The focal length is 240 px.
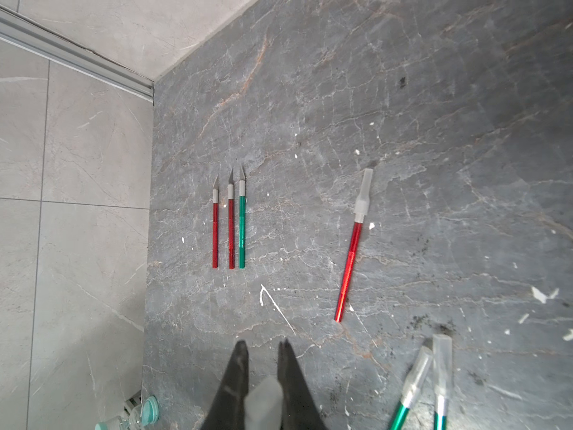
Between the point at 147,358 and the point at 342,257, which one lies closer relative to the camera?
the point at 342,257

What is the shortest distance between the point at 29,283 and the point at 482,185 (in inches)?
26.83

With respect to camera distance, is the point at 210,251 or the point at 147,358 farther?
the point at 147,358

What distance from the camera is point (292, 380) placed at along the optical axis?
7.2cm

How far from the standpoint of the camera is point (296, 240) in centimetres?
28.2

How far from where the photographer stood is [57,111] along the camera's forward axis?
44.6 cm

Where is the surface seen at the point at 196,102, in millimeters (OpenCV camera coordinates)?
(-162, -187, 417)

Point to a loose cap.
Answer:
(264,397)

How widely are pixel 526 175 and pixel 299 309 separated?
0.708ft

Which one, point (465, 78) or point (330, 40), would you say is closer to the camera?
point (465, 78)

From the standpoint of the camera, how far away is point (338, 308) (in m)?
0.243

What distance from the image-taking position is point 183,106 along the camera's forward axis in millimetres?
444

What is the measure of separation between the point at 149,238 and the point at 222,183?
0.261m

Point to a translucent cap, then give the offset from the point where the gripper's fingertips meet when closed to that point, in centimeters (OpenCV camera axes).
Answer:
[418, 372], offset (11.0, 6.3, 10.3)

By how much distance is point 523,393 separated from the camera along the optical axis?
17.4cm

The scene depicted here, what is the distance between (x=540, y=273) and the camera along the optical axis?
172mm

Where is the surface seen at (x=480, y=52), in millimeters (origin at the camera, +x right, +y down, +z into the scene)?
(144, -113, 195)

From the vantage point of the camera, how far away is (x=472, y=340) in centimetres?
18.9

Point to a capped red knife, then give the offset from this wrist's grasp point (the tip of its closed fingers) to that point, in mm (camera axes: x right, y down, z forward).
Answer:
(348,267), offset (67, -3, 144)

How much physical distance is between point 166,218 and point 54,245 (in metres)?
0.228
